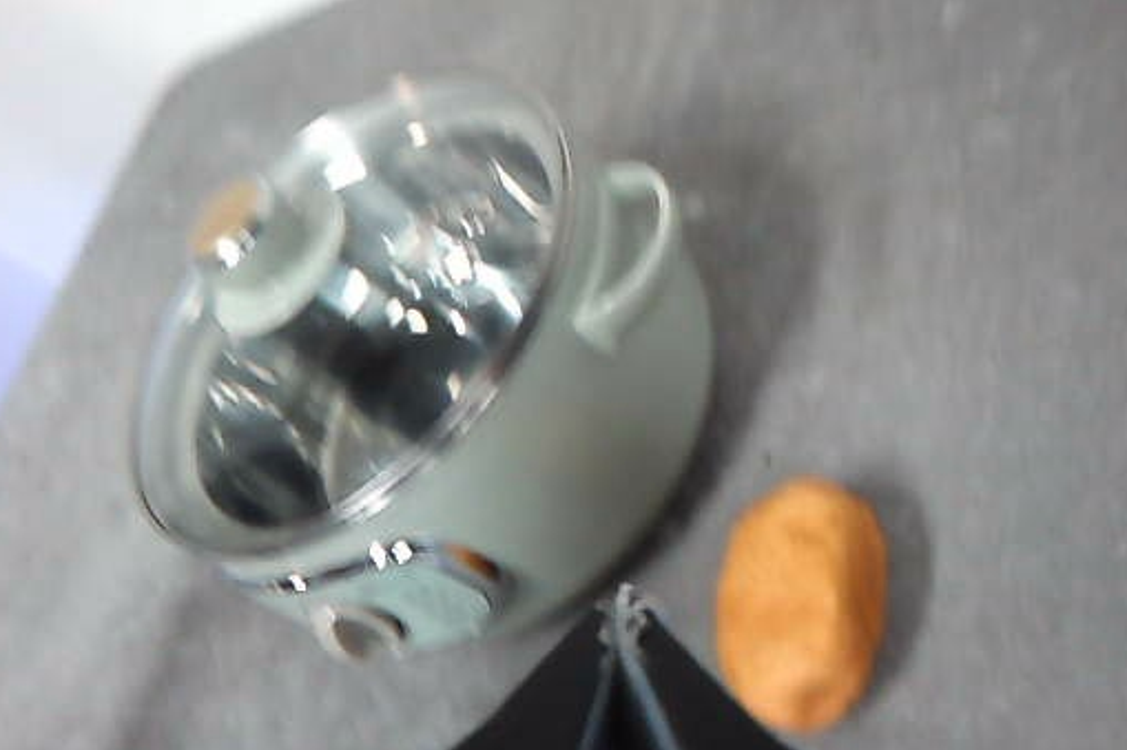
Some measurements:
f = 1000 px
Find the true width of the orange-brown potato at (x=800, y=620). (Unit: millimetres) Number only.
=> 60
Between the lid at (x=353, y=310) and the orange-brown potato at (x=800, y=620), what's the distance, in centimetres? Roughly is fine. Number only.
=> 29
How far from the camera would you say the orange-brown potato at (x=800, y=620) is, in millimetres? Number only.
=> 347
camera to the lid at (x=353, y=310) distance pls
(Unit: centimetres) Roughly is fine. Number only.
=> 51
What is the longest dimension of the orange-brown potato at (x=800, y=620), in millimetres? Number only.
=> 91
